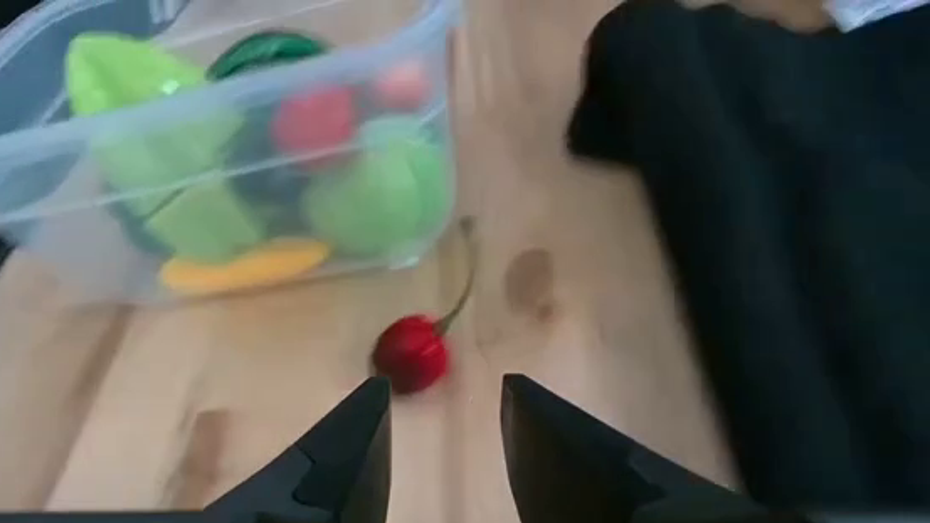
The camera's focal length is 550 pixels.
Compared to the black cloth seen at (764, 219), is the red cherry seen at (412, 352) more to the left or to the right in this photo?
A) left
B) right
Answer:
A
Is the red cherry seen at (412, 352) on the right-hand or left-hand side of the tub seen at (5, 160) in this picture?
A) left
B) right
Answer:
B
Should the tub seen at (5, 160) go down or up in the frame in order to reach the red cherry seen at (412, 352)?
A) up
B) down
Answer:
B
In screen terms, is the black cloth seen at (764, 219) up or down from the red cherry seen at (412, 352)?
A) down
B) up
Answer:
B
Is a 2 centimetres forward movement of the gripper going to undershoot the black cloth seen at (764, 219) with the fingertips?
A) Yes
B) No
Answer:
A
